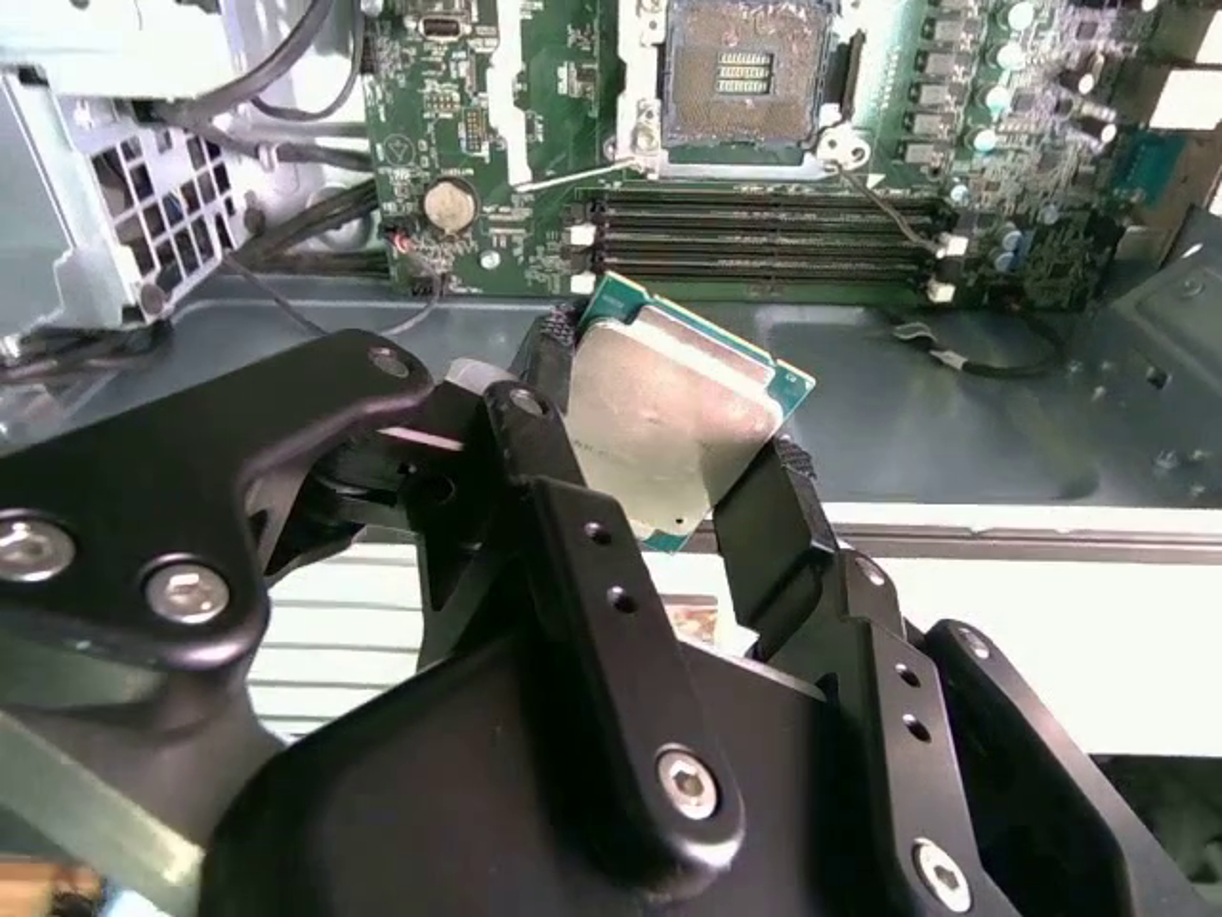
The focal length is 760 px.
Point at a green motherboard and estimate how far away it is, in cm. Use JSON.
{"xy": [663, 144], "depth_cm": 28.8}
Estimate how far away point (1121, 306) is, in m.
0.27
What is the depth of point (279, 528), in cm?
9.4
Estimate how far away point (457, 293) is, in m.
0.33
